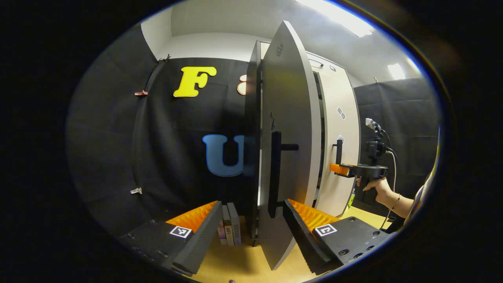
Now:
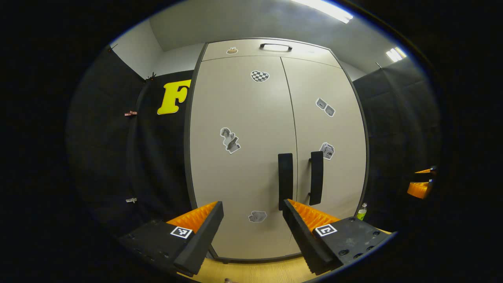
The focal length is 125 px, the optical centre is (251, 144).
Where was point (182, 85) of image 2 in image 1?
[202, 70]
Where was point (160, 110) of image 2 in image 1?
[177, 92]
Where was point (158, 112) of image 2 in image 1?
[175, 94]
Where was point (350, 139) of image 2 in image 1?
[351, 136]
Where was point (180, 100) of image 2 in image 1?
[201, 85]
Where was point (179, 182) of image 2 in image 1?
[195, 168]
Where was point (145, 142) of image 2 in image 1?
[156, 126]
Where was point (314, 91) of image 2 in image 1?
[336, 102]
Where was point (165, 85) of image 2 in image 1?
[182, 69]
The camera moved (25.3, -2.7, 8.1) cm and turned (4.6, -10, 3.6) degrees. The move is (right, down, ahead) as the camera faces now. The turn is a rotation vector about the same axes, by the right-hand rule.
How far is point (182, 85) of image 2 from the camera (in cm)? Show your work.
Same point in image 1: (202, 70)
Lens distortion: too large to triangulate
Depth by eye ≈ 73.3 cm
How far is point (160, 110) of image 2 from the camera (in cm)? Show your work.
Same point in image 1: (177, 92)
Lens distortion: too large to triangulate
Depth by eye ≈ 69.5 cm
